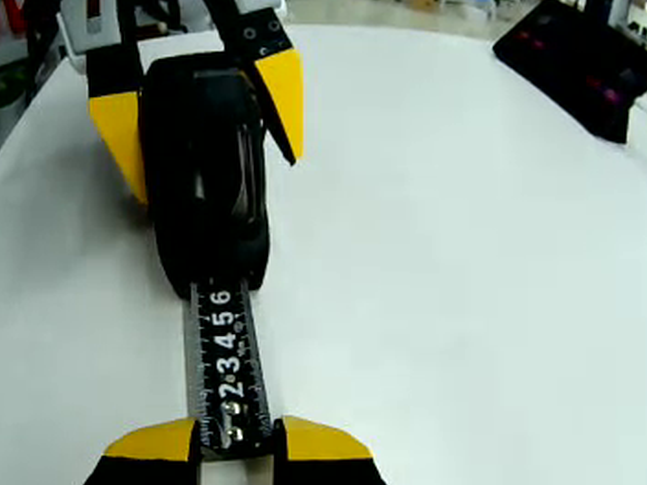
How far is point (x=442, y=333) from where the picture was taken (centimeters)? Round it. Don't use digits.
Sixteen centimetres.
Point (x=499, y=291) or point (x=138, y=366), which one's closer?
Point (x=138, y=366).
What's the range from the camera to point (x=464, y=360) (centimeters)? Round it. Don't use digits.
Fifteen centimetres.
Guess how far point (x=397, y=2) is from the lens. Answer in centimeters. Round it. Don't use digits.
Three hundred forty-one centimetres.
Can you estimate how far point (x=138, y=366) is from point (x=464, y=360) (centimeters)? Round it. Don't use digits.
Thirteen centimetres.
